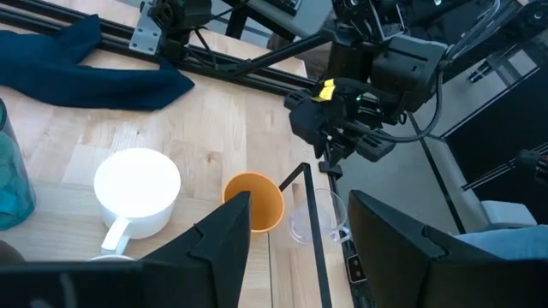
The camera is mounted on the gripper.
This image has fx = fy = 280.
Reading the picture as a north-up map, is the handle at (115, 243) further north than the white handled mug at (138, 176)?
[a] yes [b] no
b
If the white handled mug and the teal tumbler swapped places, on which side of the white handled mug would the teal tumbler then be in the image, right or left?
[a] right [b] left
a
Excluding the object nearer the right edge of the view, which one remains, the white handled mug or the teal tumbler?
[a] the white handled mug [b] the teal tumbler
b
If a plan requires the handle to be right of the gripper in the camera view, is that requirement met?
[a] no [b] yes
a
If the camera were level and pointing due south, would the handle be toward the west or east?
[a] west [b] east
b
